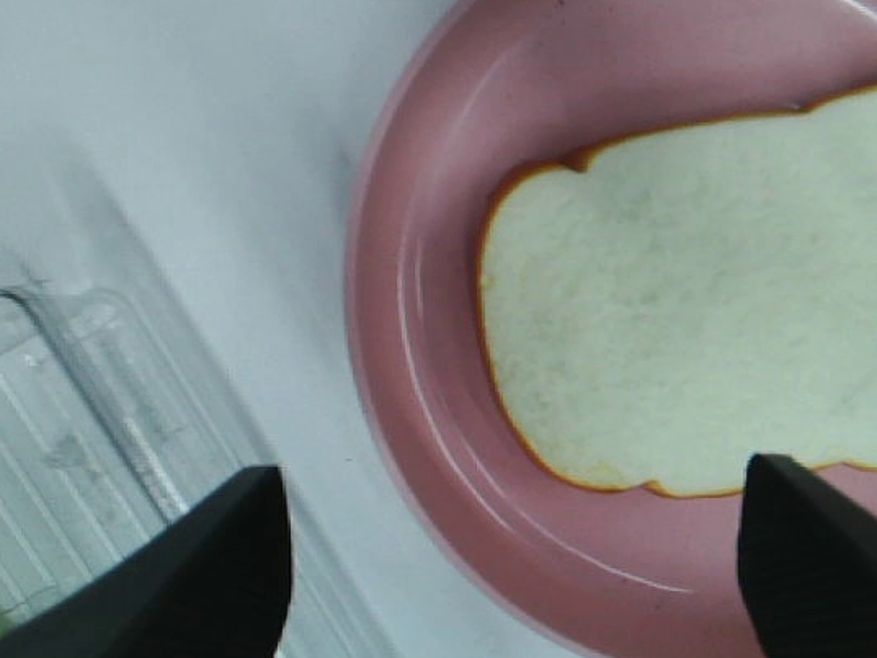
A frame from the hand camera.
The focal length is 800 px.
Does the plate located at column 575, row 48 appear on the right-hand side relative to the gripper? Yes
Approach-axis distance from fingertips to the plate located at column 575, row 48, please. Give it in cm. 13.1 cm
